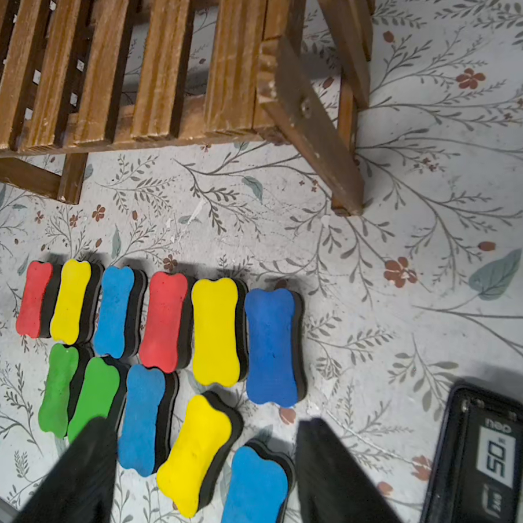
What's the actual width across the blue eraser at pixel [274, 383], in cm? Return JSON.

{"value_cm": 3.5}

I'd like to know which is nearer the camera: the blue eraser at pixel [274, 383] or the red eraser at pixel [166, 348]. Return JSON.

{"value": "blue eraser"}

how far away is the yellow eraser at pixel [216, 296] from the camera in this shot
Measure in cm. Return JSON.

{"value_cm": 29.5}

